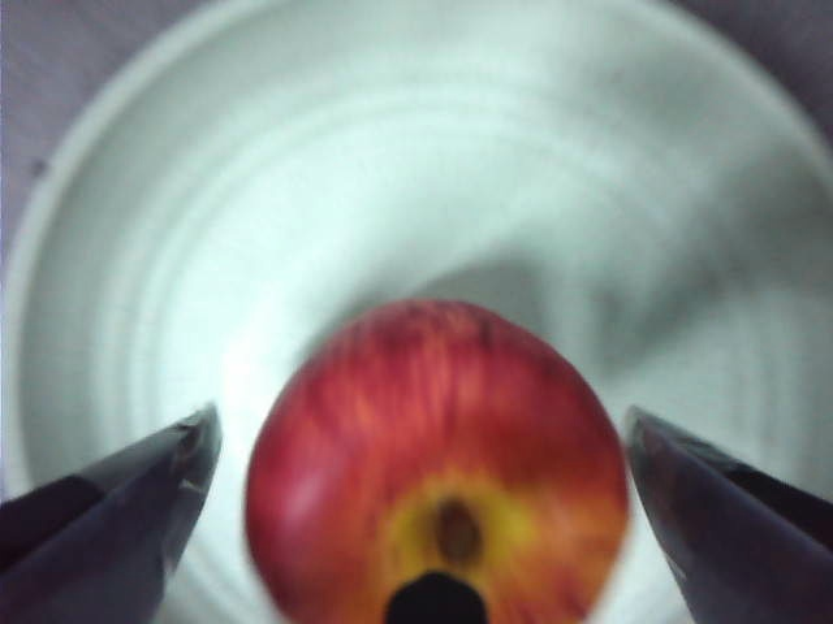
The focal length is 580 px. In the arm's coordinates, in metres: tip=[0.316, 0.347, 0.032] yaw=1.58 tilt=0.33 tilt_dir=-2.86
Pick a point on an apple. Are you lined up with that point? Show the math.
Apple: at (436, 460)
Where the gripper would land: (426, 423)
Offset right in the picture ≈ 0.005 m
Offset up in the picture ≈ 0.007 m (measured in the arm's xy plane; from this camera angle, the point appears below the landing spot)
Picture right, in the arm's axes = (cos(yaw), sin(yaw)) = (cos(1.58), sin(1.58)) = (-0.009, 1.000)
Picture up, in the arm's axes = (-sin(yaw), cos(yaw)) = (-1.000, -0.009)
Move = offset right × picture right + offset up × picture up = 0.005 × (-0.009, 1.000) + 0.007 × (-1.000, -0.009) = (-0.007, 0.005) m
New position = tip + move = (0.316, 0.347) + (-0.007, 0.005) = (0.309, 0.352) m
Length of the move = √((-0.007)² + 0.005²) = 0.009 m
Lined up (within 0.02 m)? 0.009 < 0.02, so yes
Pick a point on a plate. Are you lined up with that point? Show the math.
Plate: at (392, 170)
Where the gripper would land: (426, 423)
Offset right in the picture ≈ -0.010 m
Offset up in the picture ≈ 0.059 m
Picture right, in the arm's axes = (cos(yaw), sin(yaw)) = (cos(1.58), sin(1.58)) = (-0.009, 1.000)
Picture up, in the arm's axes = (-sin(yaw), cos(yaw)) = (-1.000, -0.009)
Move = offset right × picture right + offset up × picture up = -0.010 × (-0.009, 1.000) + 0.059 × (-1.000, -0.009) = (-0.059, -0.011) m
New position = tip + move = (0.316, 0.347) + (-0.059, -0.011) = (0.257, 0.336) m
Length of the move = √((-0.059)² + (-0.011)²) = 0.060 m
Lined up (within 0.02 m)? 0.060 ≥ 0.02, so no
